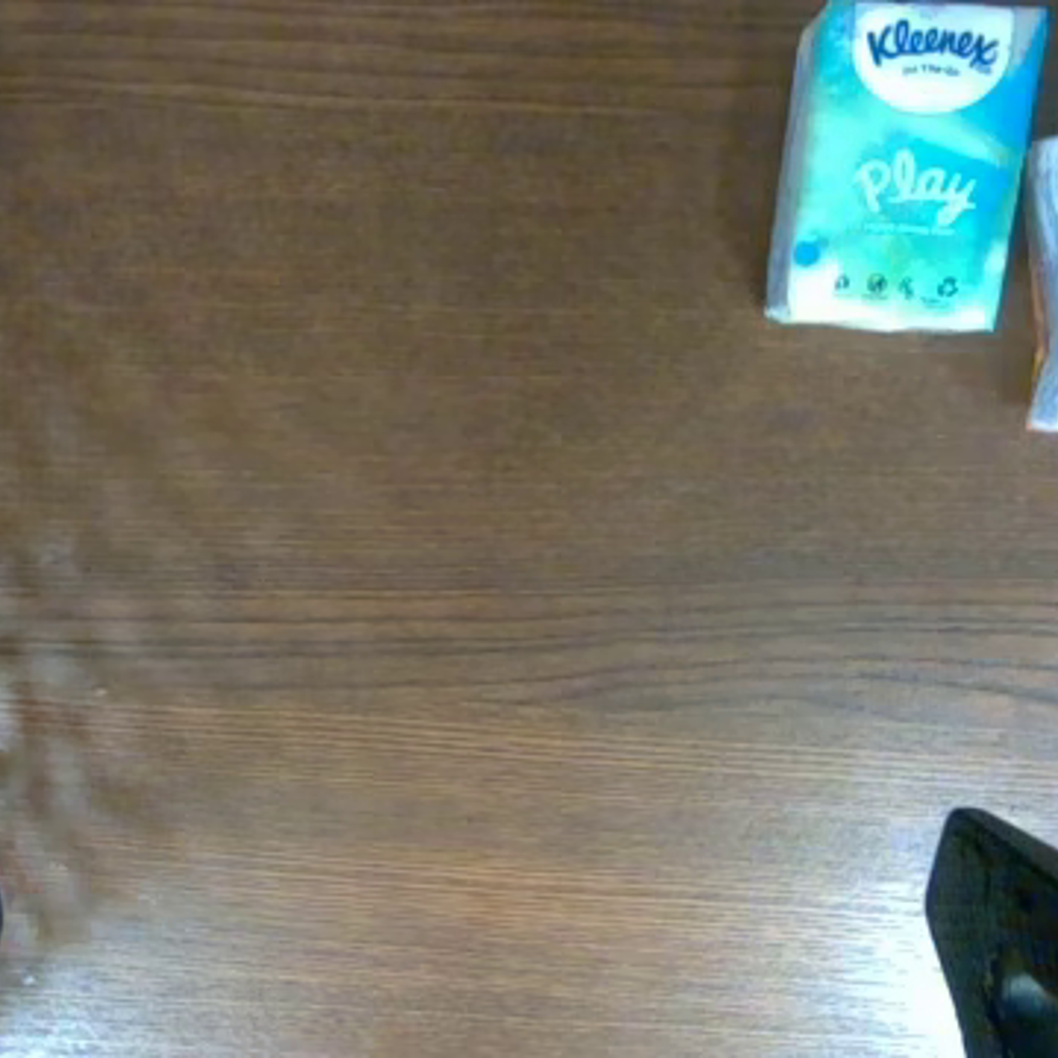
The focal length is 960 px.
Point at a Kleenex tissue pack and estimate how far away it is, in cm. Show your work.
Position in the image: (915, 72)
Edges: (785, 148), (1018, 180)
Apparent span = sqrt((1018 - 785)**2 + (180 - 148)**2) = 235 px
True span ~ 5.6 cm
Depth = focal length * true span / apparent span = 960 * 5.6 / 235 = 22.9 cm
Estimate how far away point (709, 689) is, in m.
0.29
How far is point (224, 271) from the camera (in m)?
0.28
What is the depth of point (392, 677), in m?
0.29
